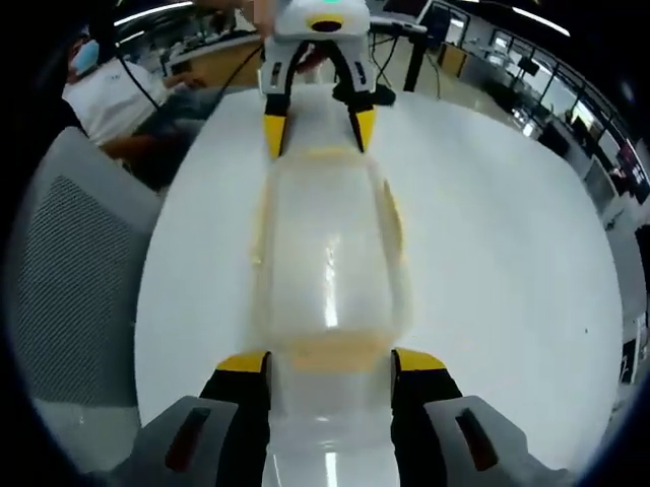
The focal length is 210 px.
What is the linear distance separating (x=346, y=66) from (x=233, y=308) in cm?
23.5

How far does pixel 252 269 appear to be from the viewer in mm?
160

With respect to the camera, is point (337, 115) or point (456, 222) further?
point (337, 115)

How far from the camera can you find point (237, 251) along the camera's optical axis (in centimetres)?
16.6

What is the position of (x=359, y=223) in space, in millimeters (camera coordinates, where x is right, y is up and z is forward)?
(26, 22, 181)

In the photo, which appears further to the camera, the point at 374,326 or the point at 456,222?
the point at 456,222

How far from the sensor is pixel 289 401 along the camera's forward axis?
0.12 meters

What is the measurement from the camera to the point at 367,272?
162 mm

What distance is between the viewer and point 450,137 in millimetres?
260

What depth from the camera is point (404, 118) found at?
10.63 inches

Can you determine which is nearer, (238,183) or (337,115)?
(238,183)

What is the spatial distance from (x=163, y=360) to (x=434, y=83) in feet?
12.27

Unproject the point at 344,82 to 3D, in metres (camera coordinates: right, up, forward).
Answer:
(0.016, 0.163, 0.163)

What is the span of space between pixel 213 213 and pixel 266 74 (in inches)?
5.63

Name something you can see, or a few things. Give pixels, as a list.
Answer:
- monitor (401, 8)
- white shirt (112, 96)

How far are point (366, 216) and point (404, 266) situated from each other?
54 millimetres

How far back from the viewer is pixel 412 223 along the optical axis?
7.23 inches

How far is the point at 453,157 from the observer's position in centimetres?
23.5
